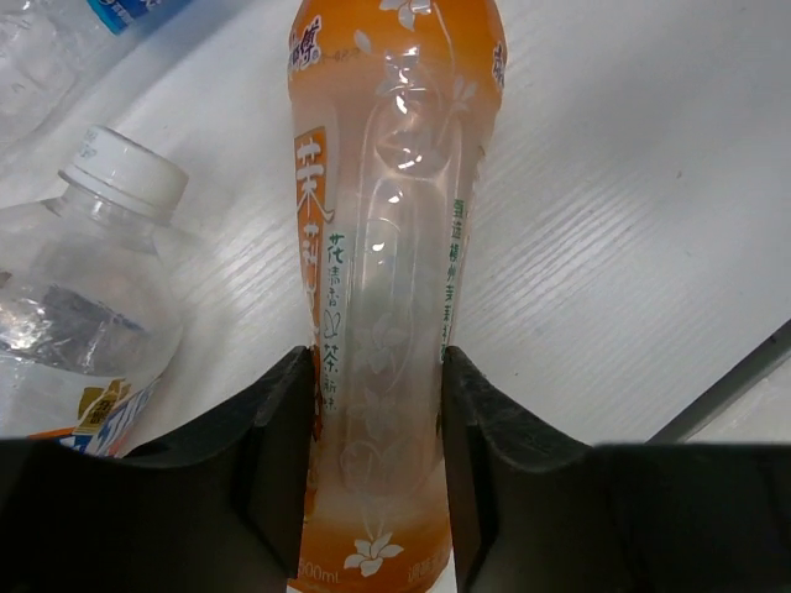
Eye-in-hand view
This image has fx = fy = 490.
To close the sideways distance to the blue label @ 116,21, should the arm shift right or left as seen by the wrist camera? Left
From the camera's view, which side of the labelled bottle @ 397,79 should I push, left or right, to slide it toward the blue label @ 116,21? Right
If the gripper needs to reach the blue-white-labelled bottle @ 51,37, does it go left or right from the camera's viewpoint? Left
In the camera image, is it false that the blue-white-labelled bottle @ 51,37 isn't on the labelled bottle @ 397,79's right? No
